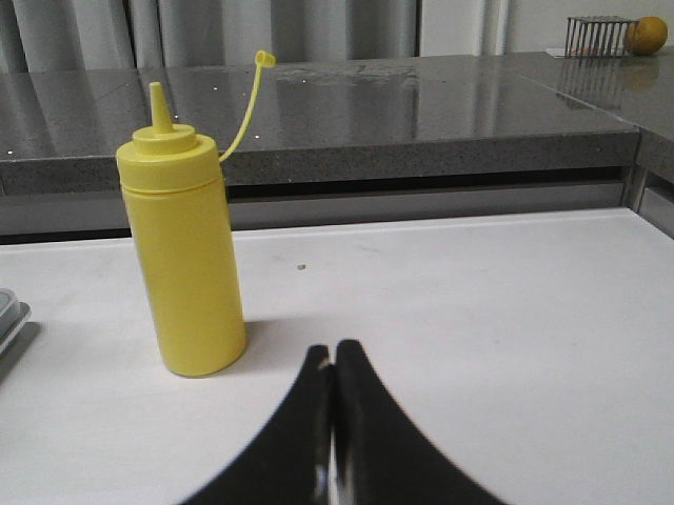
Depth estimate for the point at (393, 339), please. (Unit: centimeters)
Roughly 41.1 cm
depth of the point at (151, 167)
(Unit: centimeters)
Roughly 30.6 cm
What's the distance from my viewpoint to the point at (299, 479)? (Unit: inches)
Roughly 2.7 in
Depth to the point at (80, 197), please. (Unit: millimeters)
Roughly 572 mm
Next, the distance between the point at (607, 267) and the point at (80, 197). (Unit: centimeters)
Roughly 54.7 cm
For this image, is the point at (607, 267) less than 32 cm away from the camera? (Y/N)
N
